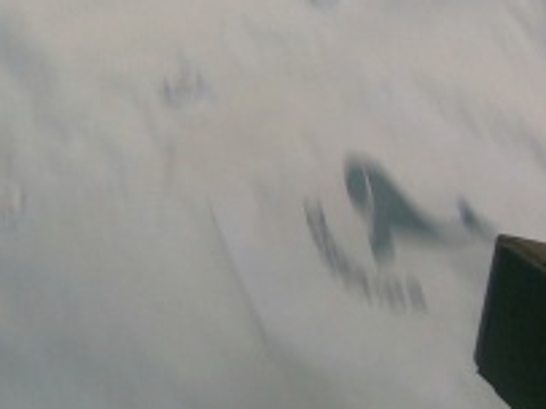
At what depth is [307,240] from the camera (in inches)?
7.33

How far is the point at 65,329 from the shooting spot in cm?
16.5

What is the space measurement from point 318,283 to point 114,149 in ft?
0.28

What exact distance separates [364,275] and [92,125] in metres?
0.11

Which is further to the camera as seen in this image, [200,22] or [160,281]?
[200,22]

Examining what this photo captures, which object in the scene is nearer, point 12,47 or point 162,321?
point 162,321

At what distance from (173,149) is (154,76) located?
0.04 m

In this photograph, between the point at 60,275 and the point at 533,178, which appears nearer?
the point at 60,275

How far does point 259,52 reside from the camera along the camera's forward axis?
230 mm

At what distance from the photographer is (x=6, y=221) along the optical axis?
0.18 m

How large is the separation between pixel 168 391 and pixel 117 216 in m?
0.06

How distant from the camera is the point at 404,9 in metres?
0.25

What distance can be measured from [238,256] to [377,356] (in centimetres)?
4.9

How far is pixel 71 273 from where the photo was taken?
0.17 metres

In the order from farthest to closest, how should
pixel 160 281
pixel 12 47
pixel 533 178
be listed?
pixel 12 47 → pixel 533 178 → pixel 160 281

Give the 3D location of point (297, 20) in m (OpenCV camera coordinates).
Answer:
(0.009, -0.073, 0.240)

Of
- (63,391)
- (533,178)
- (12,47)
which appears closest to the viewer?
(63,391)

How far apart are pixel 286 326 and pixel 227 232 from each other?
3.6 centimetres

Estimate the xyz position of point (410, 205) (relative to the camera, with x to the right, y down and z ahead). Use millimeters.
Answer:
(42, 1, 195)

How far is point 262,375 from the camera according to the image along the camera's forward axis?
16.2 cm

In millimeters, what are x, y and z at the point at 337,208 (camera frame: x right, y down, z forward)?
(20, 1, 193)

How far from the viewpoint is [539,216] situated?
7.72 inches

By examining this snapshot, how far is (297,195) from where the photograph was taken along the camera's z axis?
0.20 metres
